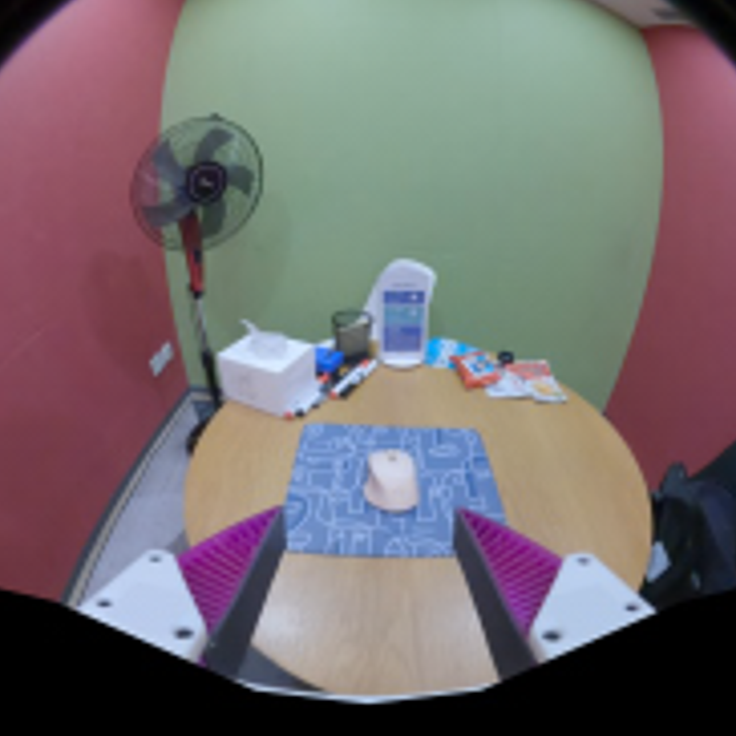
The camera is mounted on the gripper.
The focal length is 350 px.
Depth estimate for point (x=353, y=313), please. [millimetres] 779mm.
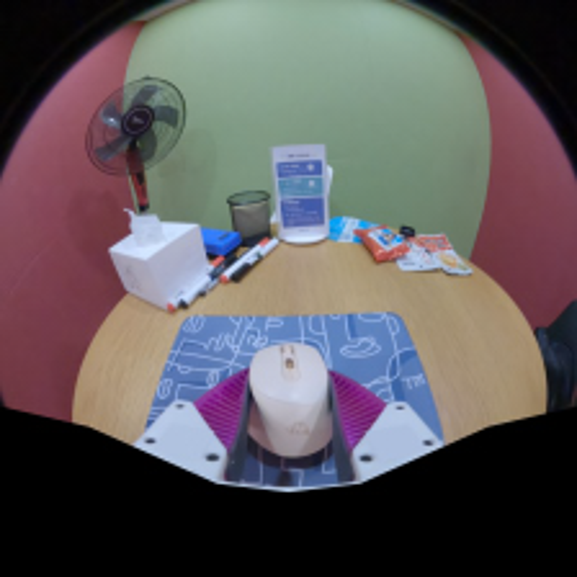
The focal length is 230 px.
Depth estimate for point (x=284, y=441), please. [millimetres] 121mm.
